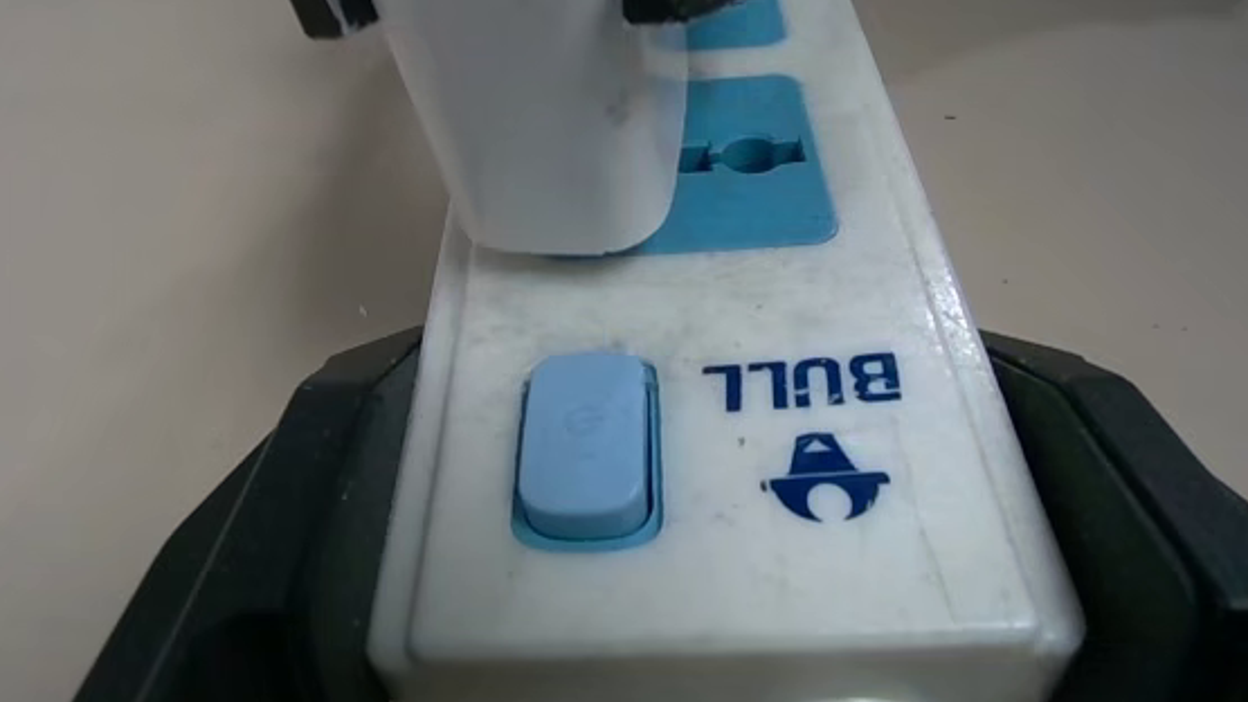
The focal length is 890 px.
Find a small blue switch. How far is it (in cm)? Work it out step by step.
Position in the image: (585, 453)
Opposite edges: (584, 354), (584, 541)
Span in pixels = 541 − 354 = 187 px
Physical span ≈ 1.7 cm
Distance = focal length × physical span ÷ span in pixels = 890 × 1.7 ÷ 187 = 8.1 cm
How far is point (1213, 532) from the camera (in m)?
0.061
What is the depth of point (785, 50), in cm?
11.9
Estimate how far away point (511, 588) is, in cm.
7.2
